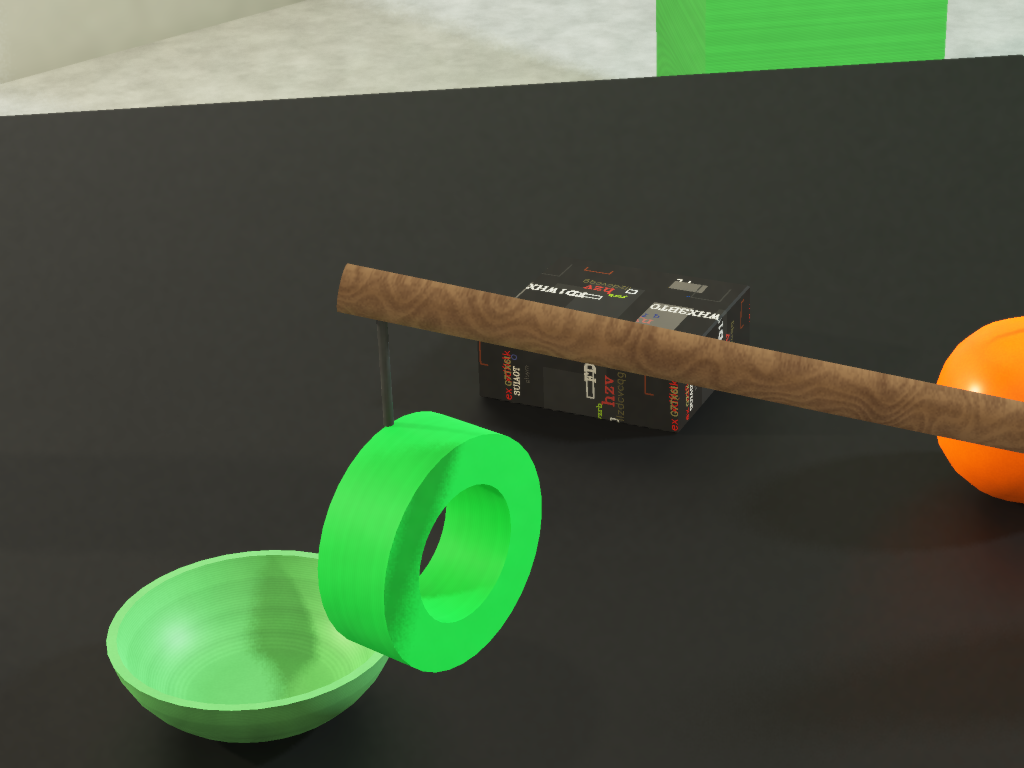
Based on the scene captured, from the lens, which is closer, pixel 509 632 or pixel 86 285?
pixel 509 632

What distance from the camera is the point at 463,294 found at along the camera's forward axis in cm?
45.4

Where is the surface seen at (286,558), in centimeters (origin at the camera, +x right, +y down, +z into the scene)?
(-7.1, 5.5, 68.2)

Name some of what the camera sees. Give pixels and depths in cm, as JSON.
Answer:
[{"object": "box", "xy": [622, 301], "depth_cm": 84.2}, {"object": "bowl", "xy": [239, 649], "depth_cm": 67.6}]

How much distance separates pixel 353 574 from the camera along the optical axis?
0.460 metres

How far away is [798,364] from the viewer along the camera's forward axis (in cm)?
44.9

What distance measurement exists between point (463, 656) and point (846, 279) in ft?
1.566

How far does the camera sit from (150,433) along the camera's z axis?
2.688ft

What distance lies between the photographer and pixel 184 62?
3302 millimetres

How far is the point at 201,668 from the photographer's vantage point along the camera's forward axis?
0.668m

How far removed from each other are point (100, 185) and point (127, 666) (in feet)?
1.514

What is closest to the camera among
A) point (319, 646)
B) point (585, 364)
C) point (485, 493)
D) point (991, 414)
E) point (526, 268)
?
point (991, 414)

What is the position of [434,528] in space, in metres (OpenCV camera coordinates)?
(-0.027, 0.050, 0.748)

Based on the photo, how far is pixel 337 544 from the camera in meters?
0.462

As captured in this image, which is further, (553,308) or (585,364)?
(585,364)

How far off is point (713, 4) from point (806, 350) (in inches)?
59.87

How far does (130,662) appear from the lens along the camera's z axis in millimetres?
646

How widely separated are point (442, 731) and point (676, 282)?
0.273 meters
